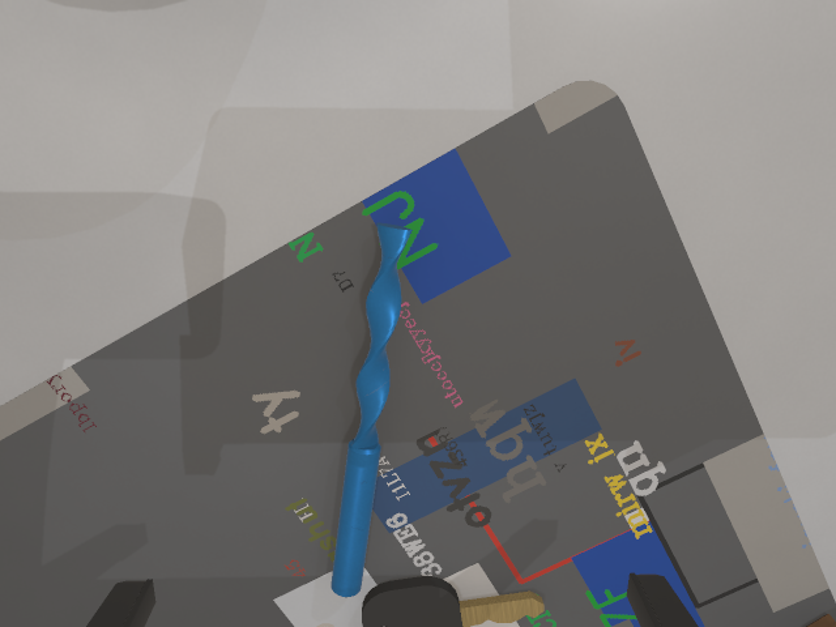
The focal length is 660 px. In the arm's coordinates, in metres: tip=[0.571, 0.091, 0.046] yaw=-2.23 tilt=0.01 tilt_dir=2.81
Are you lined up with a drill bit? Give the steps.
Drill bit: at (370, 405)
Where the gripper would land: (393, 491)
Gap right in the picture ≈ -0.006 m
Gap up in the picture ≈ 0.029 m
Picture right, in the arm's axes = (cos(yaw), sin(yaw)) = (cos(-2.23), sin(-2.23)) = (-0.612, -0.790)
Picture up, in the arm's axes = (-sin(yaw), cos(yaw)) = (0.790, -0.612)
Move = gap right * picture right + gap up * picture up = -0.006 * (-0.612, -0.790) + 0.029 * (0.790, -0.612) = (0.027, -0.013) m
Target = tip + move = (0.571, 0.091) + (0.027, -0.013) = (0.598, 0.078) m
Length of the move = sqrt(0.027^2 + (-0.013)^2) = 0.030 m
Lined up (within 0.02 m)? 0.030 >= 0.02, so no
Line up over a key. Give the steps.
Key: at (440, 605)
Where the gripper would land: (393, 491)
Gap right in the picture ≈ 0.013 m
Gap up in the picture ≈ -0.035 m
Picture right, in the arm's axes = (cos(yaw), sin(yaw)) = (cos(-2.23), sin(-2.23)) = (-0.612, -0.790)
Picture up, in the arm's axes = (-sin(yaw), cos(yaw)) = (0.790, -0.612)
Move = gap right * picture right + gap up * picture up = 0.013 * (-0.612, -0.790) + (-0.035) * (0.790, -0.612) = (-0.036, 0.011) m
Target = tip + move = (0.571, 0.091) + (-0.036, 0.011) = (0.535, 0.102) m
Length of the move = sqrt((-0.036)^2 + 0.011^2) = 0.038 m
Lined up to begin with (within 0.02 m)? 0.038 >= 0.02, so no
